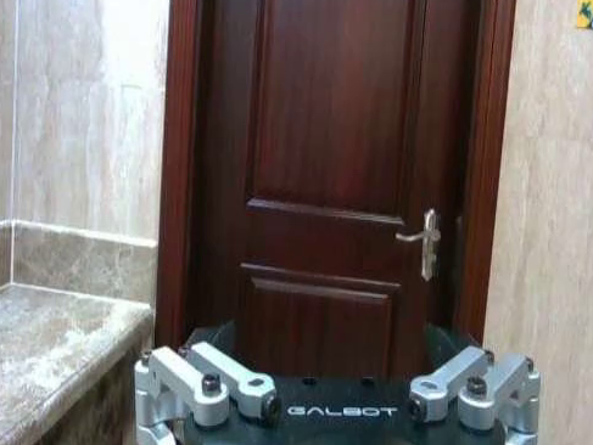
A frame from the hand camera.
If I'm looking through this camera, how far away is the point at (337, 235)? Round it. 108 cm
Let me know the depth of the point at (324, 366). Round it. 111 cm
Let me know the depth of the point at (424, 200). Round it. 107 cm
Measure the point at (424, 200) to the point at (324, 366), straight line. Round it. 44 cm
